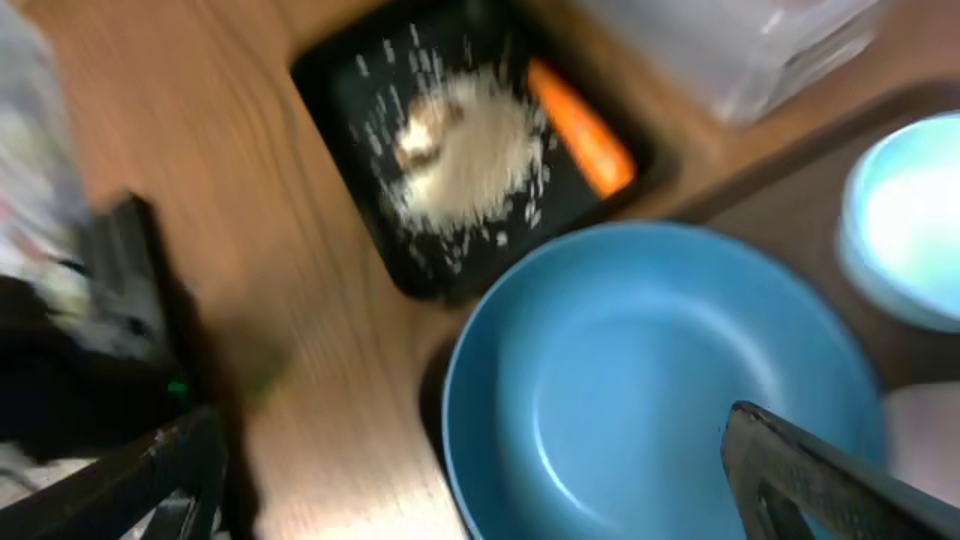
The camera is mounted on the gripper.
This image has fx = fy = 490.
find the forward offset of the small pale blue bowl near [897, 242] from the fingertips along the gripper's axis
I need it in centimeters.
roughly 19.3 centimeters

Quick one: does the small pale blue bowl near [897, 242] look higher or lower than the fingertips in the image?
higher

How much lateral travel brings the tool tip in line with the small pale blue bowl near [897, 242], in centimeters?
right by 24.6 centimeters

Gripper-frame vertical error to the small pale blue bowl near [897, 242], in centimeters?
down by 3.2 centimeters

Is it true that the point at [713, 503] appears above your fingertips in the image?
no

